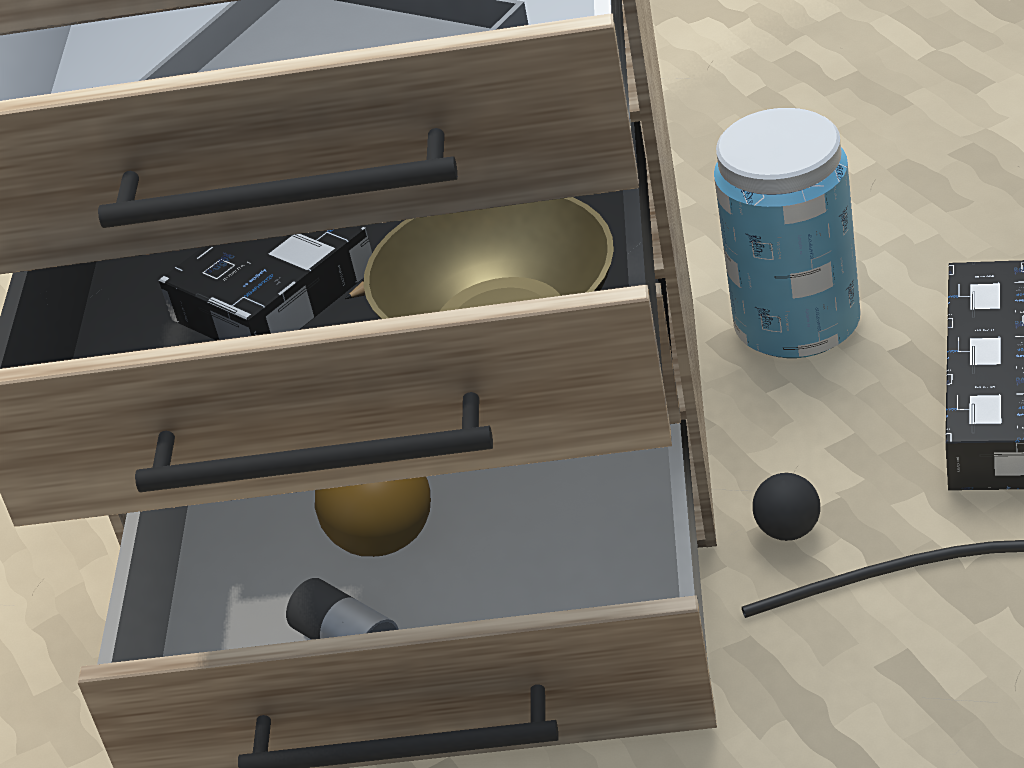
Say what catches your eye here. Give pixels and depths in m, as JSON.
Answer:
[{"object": "bowl", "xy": [489, 258], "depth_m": 1.209}, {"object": "box", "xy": [265, 282], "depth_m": 1.196}]

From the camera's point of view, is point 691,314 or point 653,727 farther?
point 691,314

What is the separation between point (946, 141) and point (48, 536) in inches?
27.03

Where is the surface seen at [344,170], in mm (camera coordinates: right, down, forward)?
(-80, -102, 1077)

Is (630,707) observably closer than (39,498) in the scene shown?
No

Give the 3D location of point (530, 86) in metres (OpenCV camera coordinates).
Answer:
(0.009, -0.139, 1.046)

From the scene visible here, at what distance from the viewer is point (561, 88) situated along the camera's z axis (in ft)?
3.435

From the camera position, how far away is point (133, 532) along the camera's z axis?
1.302 meters

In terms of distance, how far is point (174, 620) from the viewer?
1346mm

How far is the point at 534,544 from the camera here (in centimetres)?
134.5

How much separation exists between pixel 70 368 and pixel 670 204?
37.0 cm

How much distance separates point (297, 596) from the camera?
1.299 meters

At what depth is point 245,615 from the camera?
133.9 cm

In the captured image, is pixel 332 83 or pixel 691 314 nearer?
pixel 332 83

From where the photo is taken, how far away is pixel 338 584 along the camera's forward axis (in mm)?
1346

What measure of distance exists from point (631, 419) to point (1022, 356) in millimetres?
377

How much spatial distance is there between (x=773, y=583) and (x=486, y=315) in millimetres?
339

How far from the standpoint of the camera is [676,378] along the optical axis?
1288 mm
